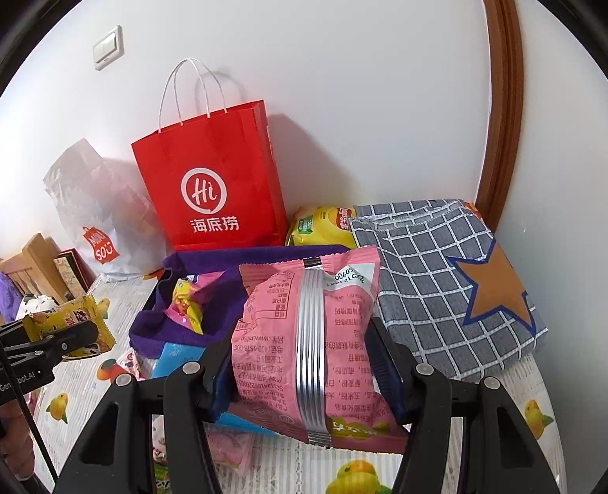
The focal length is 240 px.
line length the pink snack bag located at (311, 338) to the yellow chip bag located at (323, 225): 0.363 m
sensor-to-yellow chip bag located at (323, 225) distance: 0.435 m
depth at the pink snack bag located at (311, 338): 0.080 m
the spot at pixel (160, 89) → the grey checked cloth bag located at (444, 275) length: 0.603 m
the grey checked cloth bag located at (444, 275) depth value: 0.327 m
